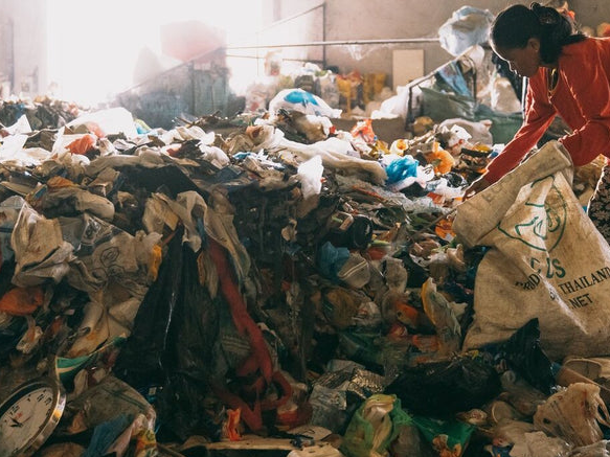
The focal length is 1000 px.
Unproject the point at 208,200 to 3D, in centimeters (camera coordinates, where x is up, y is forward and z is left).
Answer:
(10, 370, 34)

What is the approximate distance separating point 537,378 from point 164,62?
847 cm

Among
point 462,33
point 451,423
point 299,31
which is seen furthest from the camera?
point 299,31

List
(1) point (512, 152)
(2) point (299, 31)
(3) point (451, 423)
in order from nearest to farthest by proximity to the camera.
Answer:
(3) point (451, 423) → (1) point (512, 152) → (2) point (299, 31)

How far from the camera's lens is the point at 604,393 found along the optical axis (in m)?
3.24

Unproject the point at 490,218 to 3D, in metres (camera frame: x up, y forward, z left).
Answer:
(0.03, 3.40, -0.64)

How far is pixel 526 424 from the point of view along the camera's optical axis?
10.2ft

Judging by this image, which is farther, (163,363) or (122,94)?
(122,94)

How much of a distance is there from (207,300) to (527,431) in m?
1.16

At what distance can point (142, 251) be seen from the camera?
3462mm

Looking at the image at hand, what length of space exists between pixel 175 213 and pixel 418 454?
123 centimetres

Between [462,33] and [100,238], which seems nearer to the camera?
[100,238]

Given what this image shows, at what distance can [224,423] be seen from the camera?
3.27 metres

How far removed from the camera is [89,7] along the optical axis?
1555 cm

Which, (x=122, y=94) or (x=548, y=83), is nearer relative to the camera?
(x=548, y=83)

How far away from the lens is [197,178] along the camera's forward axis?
3.78 m

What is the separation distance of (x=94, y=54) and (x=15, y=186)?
39.9ft

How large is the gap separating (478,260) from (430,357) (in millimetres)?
547

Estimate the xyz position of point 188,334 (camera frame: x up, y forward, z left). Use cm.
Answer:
(-35, 344, 38)

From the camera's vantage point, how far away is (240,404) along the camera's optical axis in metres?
3.32

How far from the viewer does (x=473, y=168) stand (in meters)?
6.30

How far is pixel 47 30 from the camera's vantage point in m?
15.2

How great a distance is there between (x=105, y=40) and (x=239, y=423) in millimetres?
13269
